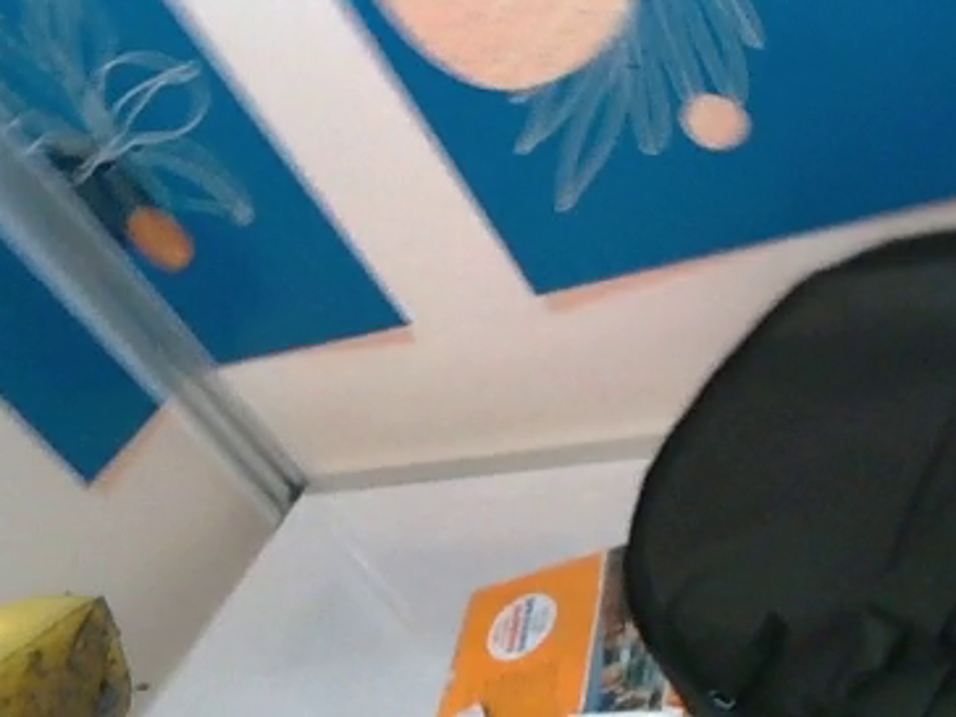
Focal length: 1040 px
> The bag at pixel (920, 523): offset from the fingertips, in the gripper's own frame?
Shift 13.2 cm right, 23.0 cm down and 29.3 cm forward.
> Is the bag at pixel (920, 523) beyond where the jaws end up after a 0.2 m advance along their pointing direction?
yes
